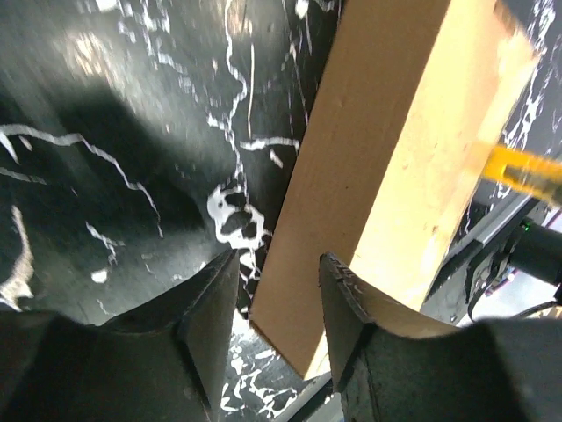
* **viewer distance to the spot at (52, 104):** 10.4 centimetres
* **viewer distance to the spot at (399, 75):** 12.8 centimetres
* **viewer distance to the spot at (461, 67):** 13.6 centimetres
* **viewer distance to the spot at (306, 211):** 16.5 centimetres
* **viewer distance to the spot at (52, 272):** 12.3 centimetres
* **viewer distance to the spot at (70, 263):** 12.5 centimetres
